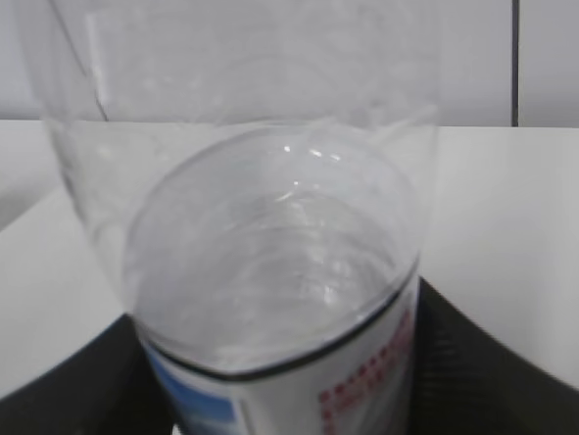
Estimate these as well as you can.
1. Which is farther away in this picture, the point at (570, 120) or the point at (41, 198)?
point at (41, 198)
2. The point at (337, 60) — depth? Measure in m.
0.347
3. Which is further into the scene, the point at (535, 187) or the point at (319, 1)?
point at (319, 1)
